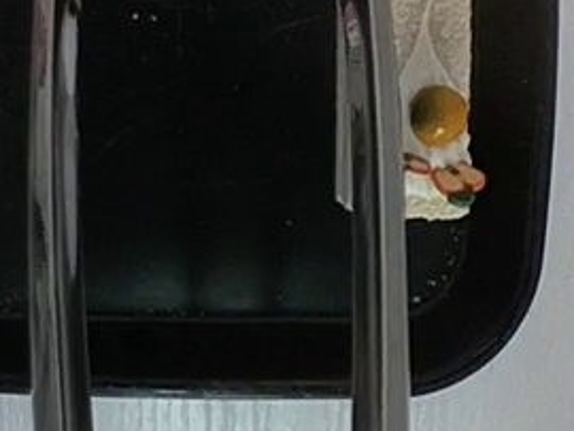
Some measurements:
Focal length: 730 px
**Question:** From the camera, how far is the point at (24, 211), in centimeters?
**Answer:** The range from the camera to the point at (24, 211) is 19.7 centimetres.

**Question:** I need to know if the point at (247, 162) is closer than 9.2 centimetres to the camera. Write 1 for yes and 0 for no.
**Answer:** 0

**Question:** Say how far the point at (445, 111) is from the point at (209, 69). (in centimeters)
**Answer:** The Euclidean distance from the point at (445, 111) to the point at (209, 69) measures 6.9 centimetres.

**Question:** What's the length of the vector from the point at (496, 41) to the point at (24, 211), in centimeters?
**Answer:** The direct distance between the point at (496, 41) and the point at (24, 211) works out to 14.1 centimetres.

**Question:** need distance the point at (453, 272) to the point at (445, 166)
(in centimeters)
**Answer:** The point at (445, 166) lies at a distance from the point at (453, 272) of about 5.3 centimetres.

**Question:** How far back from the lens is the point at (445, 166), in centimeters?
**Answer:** The distance from the camera to the point at (445, 166) is 16.8 centimetres.

